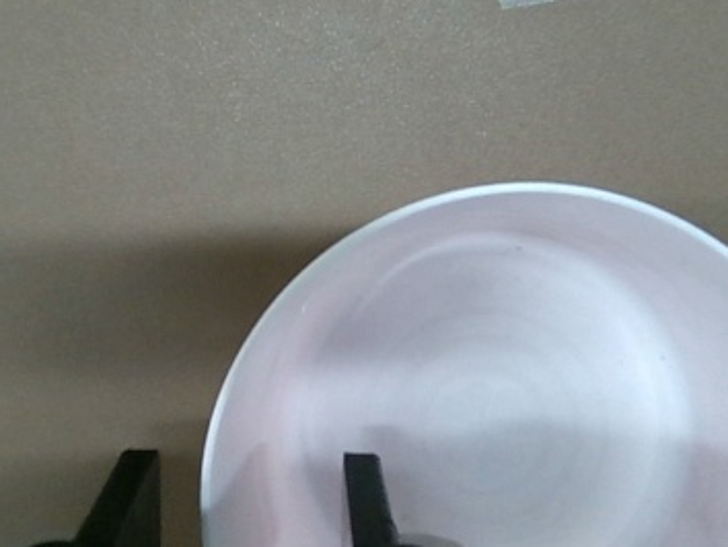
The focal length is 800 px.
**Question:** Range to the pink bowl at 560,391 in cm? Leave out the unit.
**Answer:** 18.7

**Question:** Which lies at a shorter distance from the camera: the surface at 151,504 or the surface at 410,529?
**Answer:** surface at 151,504

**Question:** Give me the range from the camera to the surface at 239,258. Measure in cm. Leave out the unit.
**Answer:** 19.0

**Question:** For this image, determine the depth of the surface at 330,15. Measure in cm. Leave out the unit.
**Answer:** 18.2

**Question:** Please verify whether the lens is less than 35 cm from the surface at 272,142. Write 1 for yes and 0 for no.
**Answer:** 1

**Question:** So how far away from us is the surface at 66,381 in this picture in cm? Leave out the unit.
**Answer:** 19.3

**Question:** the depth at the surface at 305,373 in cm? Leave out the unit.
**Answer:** 18.2

